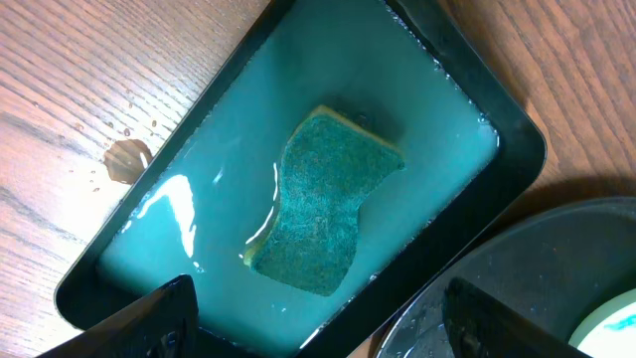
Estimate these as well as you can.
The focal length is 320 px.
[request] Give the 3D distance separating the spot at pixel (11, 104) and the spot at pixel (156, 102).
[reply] 7.7 centimeters
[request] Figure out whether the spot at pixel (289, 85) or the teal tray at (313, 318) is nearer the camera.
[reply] the spot at pixel (289, 85)
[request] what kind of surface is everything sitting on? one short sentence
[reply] it's all on a brown wood-grain surface.
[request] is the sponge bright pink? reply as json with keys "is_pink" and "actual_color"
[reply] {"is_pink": false, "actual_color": "dark green"}
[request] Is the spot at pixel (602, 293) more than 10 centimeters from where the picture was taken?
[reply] yes
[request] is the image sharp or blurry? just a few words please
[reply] mostly sharp and clear
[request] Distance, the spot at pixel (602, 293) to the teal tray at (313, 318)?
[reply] 28.9 centimeters
